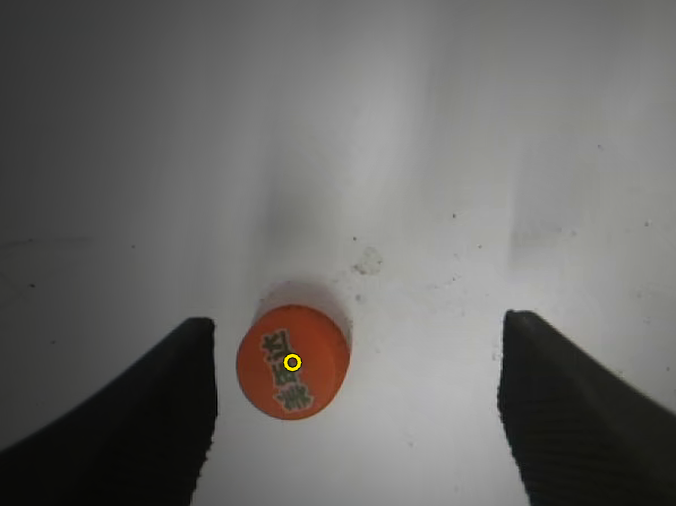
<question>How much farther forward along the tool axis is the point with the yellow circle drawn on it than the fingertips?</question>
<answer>2.5 cm</answer>
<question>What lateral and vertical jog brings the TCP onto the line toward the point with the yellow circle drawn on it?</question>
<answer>1.8 cm left / 2.0 cm down</answer>
